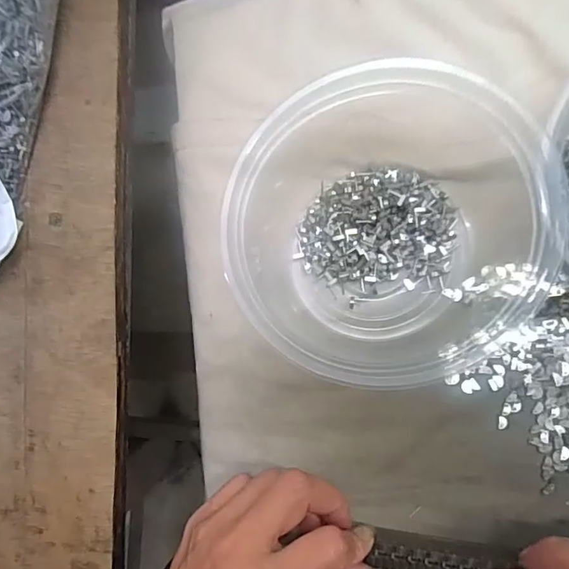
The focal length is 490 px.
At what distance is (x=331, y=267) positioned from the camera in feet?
0.874

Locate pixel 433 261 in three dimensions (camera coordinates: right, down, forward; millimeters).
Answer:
(74, -9, 261)

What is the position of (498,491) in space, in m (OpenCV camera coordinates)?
(0.105, 0.104, 0.240)

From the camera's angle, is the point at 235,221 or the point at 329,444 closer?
the point at 235,221

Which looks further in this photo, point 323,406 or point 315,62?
point 315,62

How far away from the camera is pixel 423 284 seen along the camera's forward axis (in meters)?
0.260

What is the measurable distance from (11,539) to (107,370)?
0.113m

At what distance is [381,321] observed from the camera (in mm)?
258

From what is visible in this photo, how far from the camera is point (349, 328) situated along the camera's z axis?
258mm

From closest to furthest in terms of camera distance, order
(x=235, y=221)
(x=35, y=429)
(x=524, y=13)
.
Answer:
1. (x=235, y=221)
2. (x=35, y=429)
3. (x=524, y=13)

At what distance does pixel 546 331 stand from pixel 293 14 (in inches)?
8.50

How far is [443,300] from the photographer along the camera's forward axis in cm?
25.8

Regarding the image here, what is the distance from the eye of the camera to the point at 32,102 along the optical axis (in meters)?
0.252

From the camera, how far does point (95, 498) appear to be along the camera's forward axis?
239 millimetres

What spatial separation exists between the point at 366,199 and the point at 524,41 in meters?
0.106

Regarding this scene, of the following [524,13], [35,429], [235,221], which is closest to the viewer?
[235,221]

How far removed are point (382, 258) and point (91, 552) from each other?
0.729ft

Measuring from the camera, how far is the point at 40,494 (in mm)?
243

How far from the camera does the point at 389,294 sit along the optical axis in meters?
0.261

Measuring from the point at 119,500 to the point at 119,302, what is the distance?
0.356ft

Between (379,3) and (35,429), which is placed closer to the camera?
(35,429)

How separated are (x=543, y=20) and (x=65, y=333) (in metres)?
0.288

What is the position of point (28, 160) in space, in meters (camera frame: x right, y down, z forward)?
(-0.139, -0.065, 0.261)
